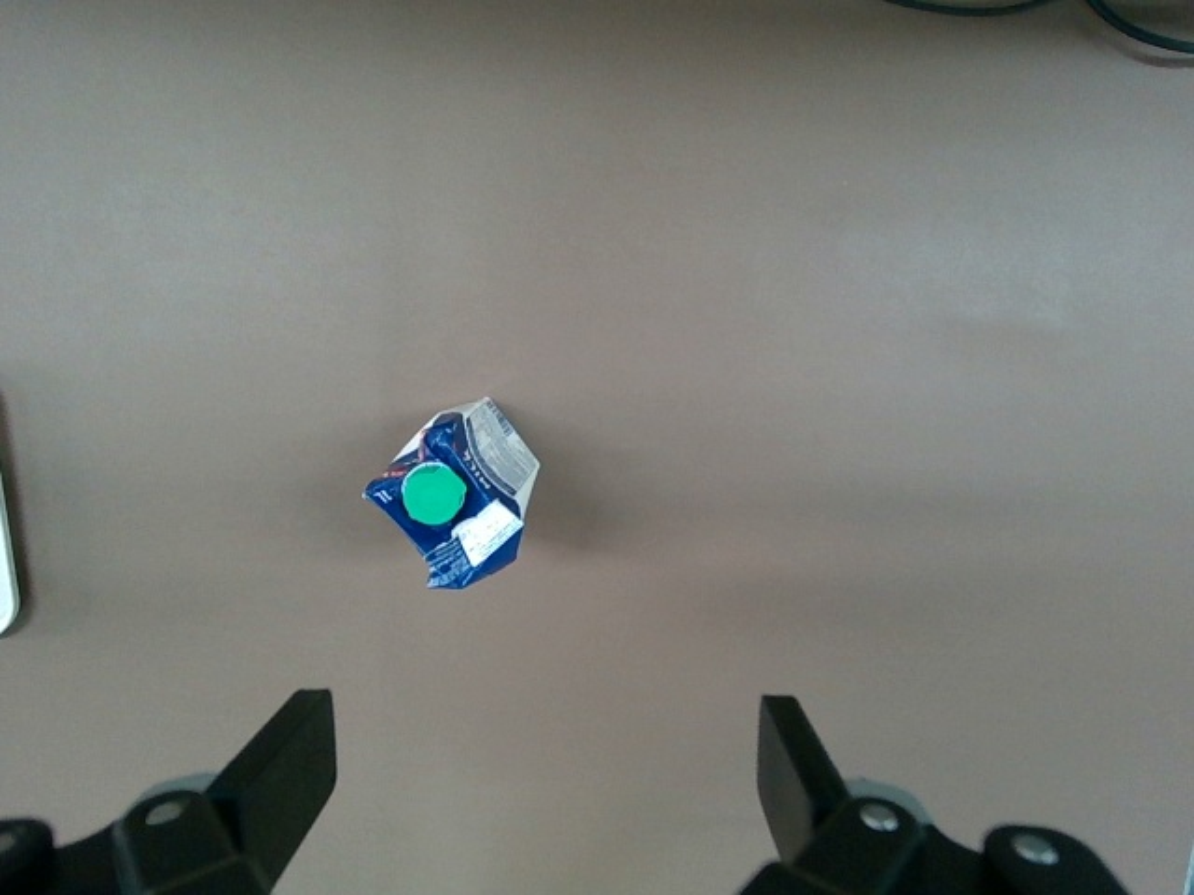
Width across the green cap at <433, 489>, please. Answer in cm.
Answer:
3.4 centimetres.
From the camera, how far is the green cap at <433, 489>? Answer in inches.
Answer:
15.1 inches.
